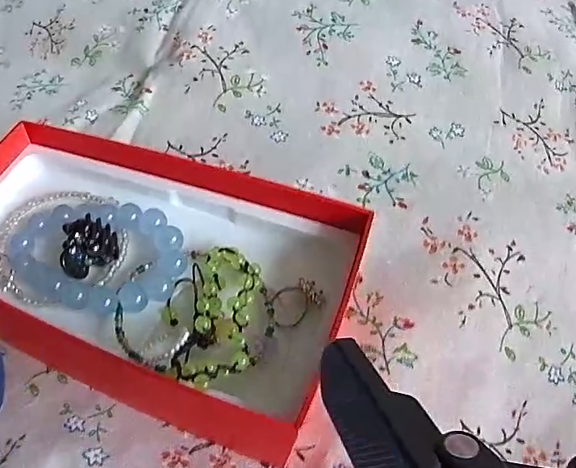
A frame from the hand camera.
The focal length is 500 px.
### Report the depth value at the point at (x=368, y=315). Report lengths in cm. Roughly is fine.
23 cm

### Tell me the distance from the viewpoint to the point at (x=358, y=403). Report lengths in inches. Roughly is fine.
4 in

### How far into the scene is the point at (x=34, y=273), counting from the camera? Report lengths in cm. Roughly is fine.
18 cm

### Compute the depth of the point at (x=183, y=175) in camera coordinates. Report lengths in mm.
212 mm

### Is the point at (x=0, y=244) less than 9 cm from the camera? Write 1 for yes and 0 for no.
0

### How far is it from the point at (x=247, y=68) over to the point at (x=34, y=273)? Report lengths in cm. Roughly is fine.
20 cm

